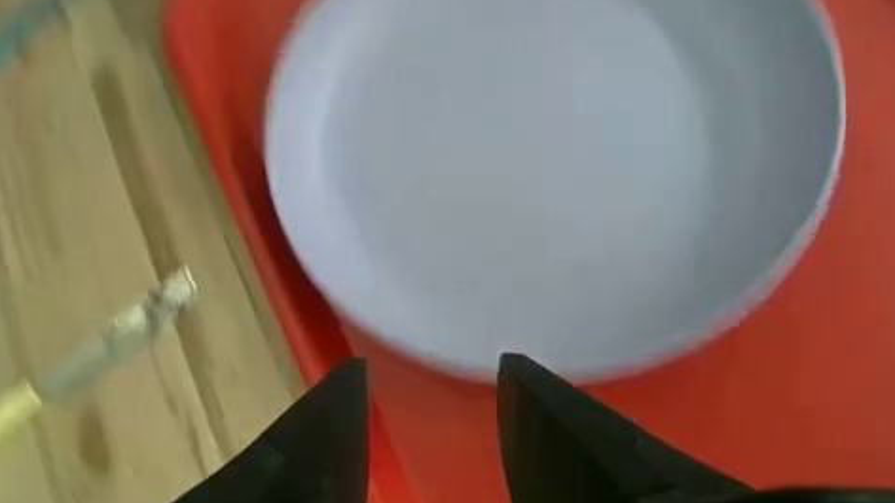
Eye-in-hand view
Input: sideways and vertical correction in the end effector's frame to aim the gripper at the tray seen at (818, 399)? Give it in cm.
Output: 17 right; 8 down
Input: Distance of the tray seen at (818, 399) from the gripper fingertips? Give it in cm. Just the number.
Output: 23
